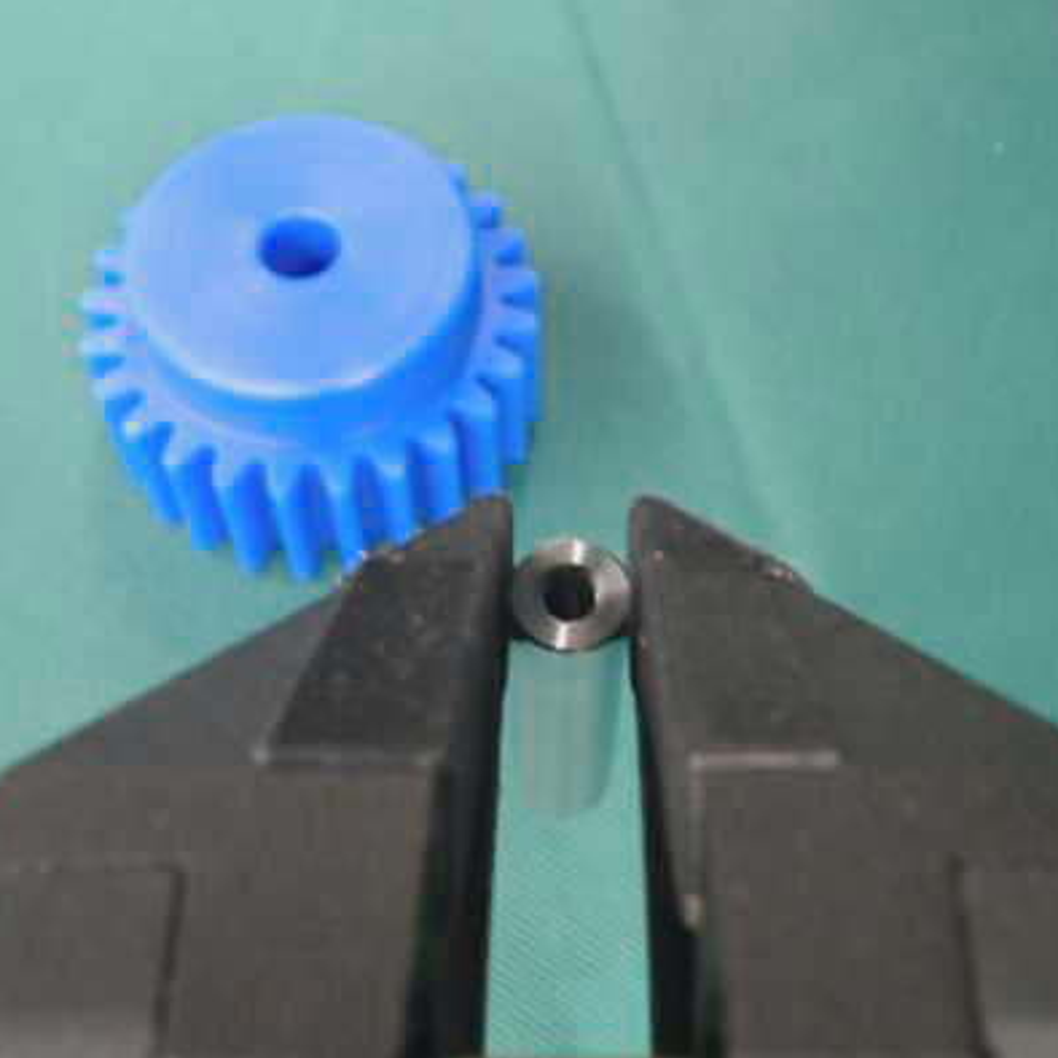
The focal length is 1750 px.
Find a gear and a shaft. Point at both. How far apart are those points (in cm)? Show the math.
Gear: at (310, 334), depth ≈ 27.9 cm
Shaft: at (578, 594), depth ≈ 15.0 cm
Difference across the image ≈ 5.4 cm
Depth difference = 27.9 - 15.0 = 12.9 cm
Total distance = √(difference across the image² + depth difference²) = √(5.4² + 12.9²) = 14.0 cm
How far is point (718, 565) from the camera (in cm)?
13.0
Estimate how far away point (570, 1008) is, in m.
0.269
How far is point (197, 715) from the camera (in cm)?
10.0
